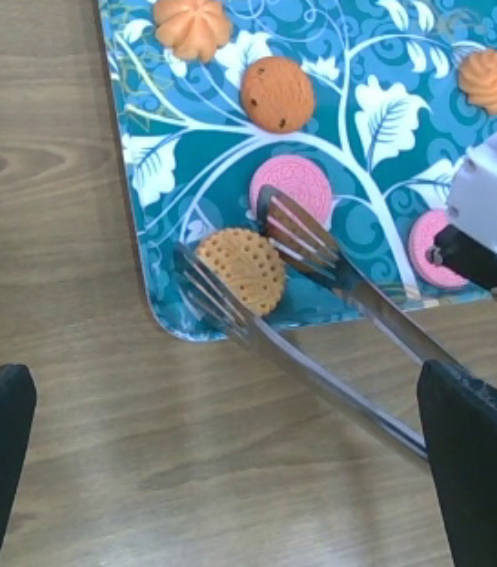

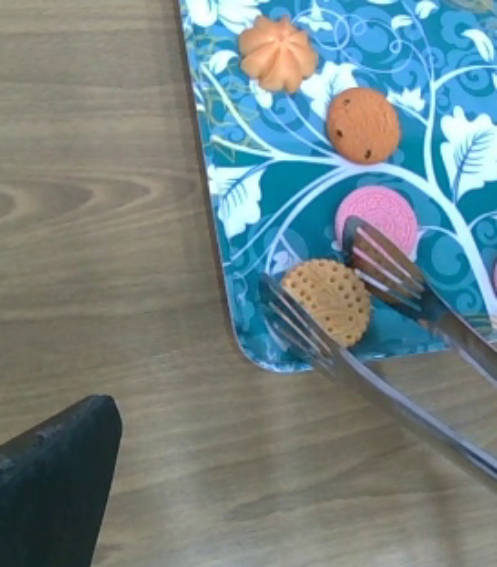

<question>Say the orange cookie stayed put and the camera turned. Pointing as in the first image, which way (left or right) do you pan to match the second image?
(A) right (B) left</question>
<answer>B</answer>
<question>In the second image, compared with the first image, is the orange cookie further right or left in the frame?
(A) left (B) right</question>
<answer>B</answer>
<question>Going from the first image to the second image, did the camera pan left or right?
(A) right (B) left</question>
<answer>B</answer>
